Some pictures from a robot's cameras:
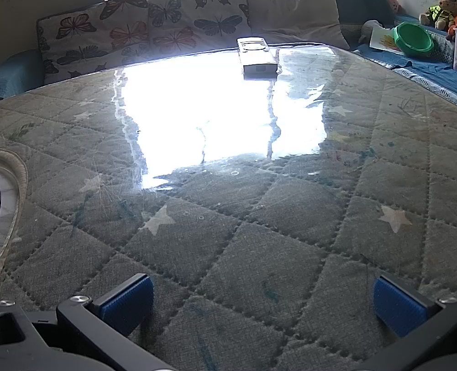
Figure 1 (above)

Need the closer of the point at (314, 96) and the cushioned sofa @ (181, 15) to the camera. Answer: point at (314, 96)
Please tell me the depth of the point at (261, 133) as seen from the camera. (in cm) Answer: 28.0
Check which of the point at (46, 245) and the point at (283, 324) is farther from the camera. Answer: point at (46, 245)
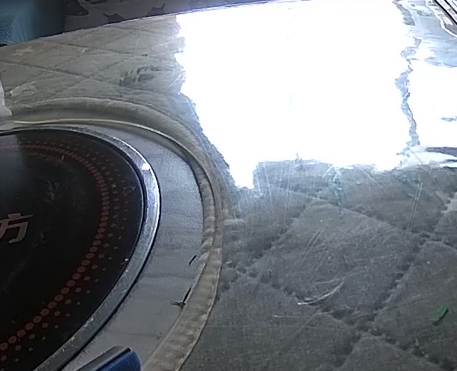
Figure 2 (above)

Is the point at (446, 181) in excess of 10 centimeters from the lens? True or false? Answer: True.
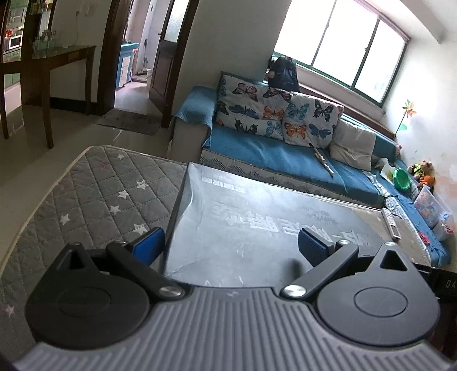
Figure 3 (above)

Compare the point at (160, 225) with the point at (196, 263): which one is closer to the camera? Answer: point at (196, 263)
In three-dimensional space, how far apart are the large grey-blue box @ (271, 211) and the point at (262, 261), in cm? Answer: 6.1
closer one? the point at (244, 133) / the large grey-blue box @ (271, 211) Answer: large grey-blue box @ (271, 211)
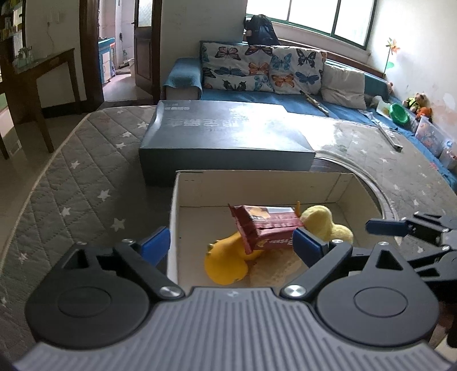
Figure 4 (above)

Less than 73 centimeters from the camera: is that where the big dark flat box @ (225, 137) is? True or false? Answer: True.
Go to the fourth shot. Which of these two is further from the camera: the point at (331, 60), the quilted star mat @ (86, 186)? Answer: point at (331, 60)
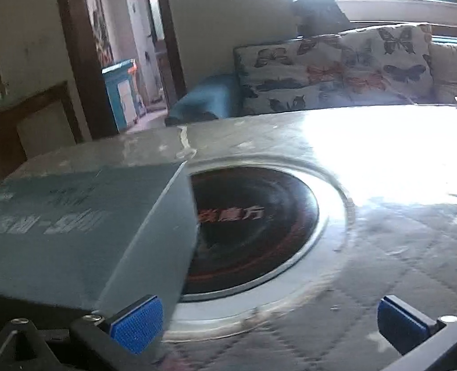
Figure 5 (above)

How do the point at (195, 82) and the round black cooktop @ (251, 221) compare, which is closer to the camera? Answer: round black cooktop @ (251, 221)
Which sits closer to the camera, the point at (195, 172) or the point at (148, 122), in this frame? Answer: point at (195, 172)
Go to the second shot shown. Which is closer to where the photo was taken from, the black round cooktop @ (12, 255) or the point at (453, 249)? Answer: point at (453, 249)
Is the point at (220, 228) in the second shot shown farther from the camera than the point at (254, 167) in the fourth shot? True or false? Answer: False.
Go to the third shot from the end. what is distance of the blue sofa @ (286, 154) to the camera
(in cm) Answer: 154.4
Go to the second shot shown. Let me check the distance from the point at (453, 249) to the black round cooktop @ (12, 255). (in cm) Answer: 18.5
